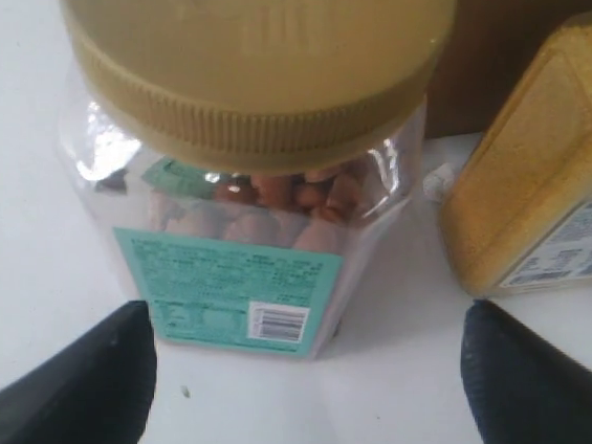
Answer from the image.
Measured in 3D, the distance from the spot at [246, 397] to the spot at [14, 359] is 97 mm.
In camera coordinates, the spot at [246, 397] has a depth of 221 mm.
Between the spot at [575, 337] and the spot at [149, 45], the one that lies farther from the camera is the spot at [575, 337].
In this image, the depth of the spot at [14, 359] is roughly 219 mm.
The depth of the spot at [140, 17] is 108 mm.
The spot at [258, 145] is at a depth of 101 mm.
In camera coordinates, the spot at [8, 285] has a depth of 235 mm.
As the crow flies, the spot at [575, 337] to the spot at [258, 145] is 215 mm.
